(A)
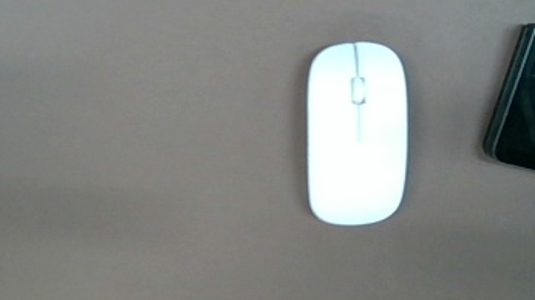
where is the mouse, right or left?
right
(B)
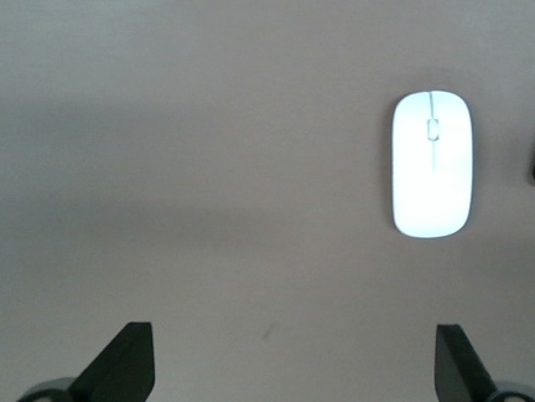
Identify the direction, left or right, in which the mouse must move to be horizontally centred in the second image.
left
